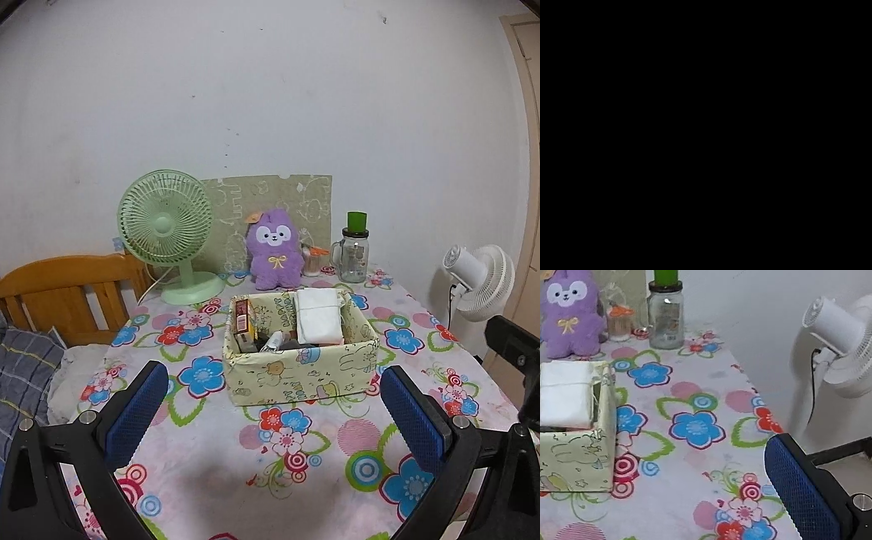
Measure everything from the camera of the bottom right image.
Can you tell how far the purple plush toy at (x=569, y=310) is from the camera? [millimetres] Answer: About 570 millimetres.
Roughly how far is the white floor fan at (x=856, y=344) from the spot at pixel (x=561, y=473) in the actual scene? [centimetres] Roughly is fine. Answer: About 72 centimetres.
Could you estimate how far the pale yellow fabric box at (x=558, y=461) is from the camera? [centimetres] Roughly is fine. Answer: About 29 centimetres.
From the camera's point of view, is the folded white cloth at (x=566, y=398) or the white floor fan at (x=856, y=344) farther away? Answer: The white floor fan.
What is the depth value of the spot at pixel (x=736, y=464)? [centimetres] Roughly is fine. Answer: About 40 centimetres.
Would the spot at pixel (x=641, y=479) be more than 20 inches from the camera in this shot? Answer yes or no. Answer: No.
